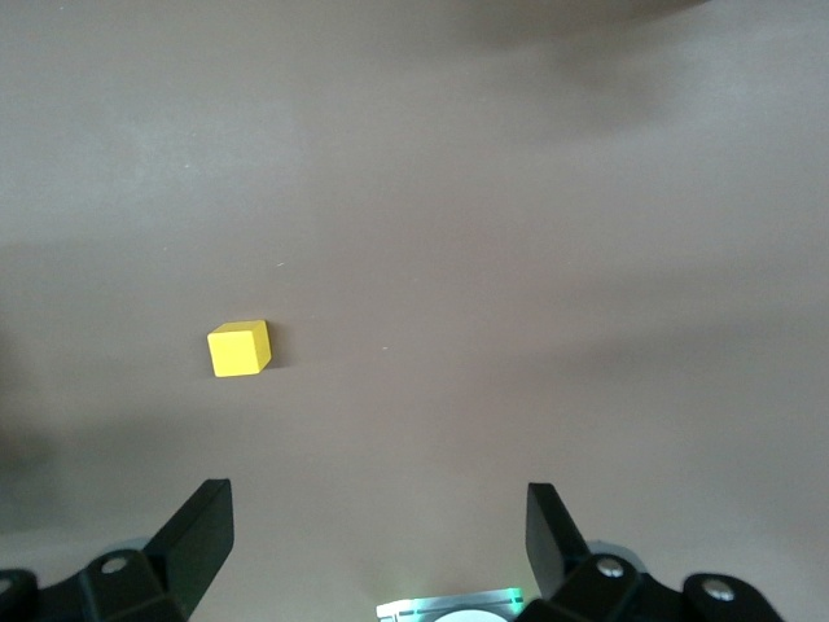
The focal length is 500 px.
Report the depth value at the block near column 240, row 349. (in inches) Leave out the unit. 21.1
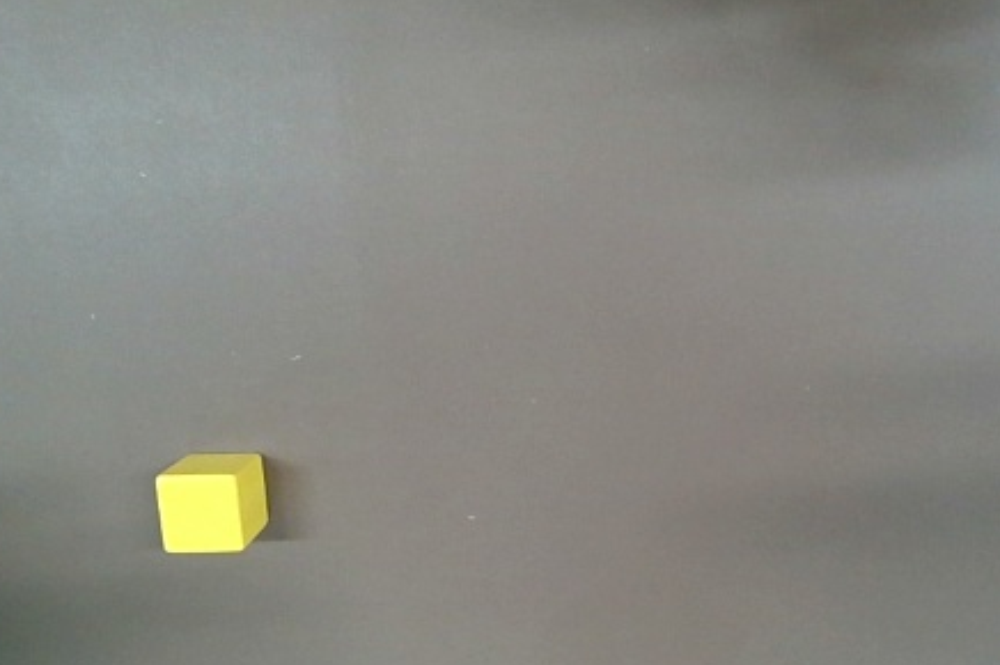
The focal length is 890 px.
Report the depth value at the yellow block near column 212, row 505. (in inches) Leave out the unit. 20.8
